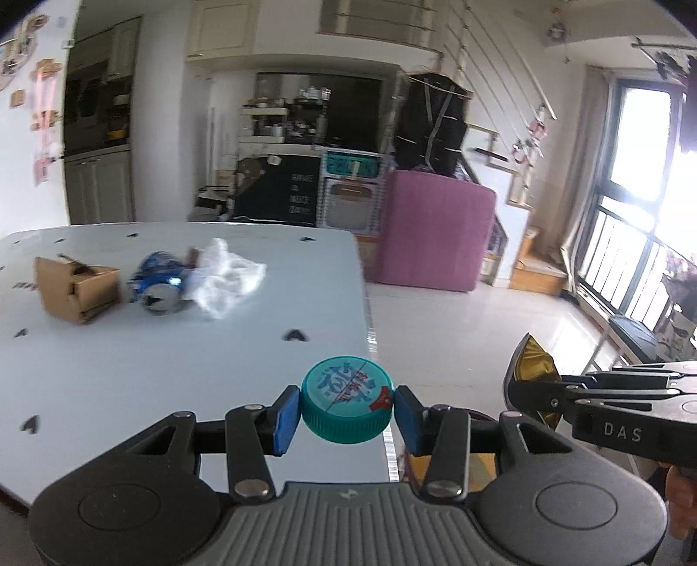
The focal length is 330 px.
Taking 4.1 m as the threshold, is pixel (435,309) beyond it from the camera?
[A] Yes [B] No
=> [B]
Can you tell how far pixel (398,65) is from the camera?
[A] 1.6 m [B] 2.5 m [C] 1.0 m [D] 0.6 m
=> [A]
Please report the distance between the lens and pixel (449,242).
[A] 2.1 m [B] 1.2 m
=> [A]
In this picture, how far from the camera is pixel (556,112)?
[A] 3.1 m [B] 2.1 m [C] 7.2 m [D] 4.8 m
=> [B]
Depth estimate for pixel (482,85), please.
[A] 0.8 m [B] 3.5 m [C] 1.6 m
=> [C]
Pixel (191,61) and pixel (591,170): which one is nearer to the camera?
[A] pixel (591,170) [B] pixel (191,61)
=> [B]
